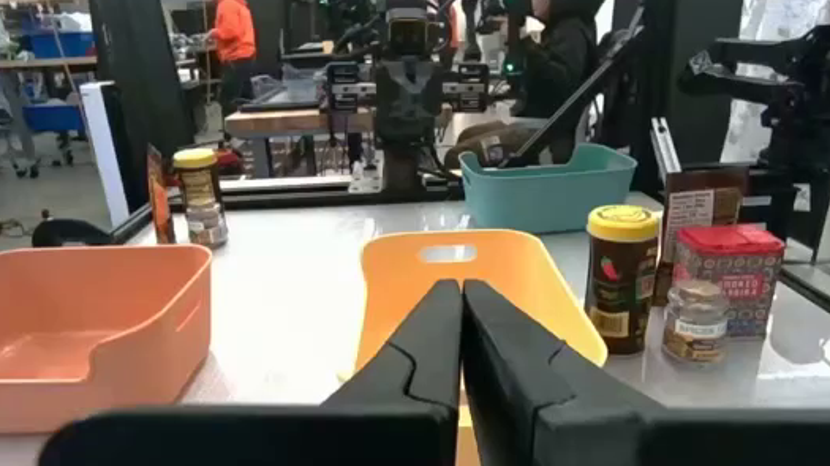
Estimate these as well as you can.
With the camera's rightward direction counted as positive, is the sideways correction the gripper needs to line up with the jar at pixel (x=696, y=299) negative or positive?

positive

Which direction in the camera image, left or right, would you advise sending the gripper so it ends up farther from the jar?

left

Tearing strips off a print of this image starting at its bottom, which of the brownish packet at pixel (x=704, y=193) or the jar is torn away first?

the jar

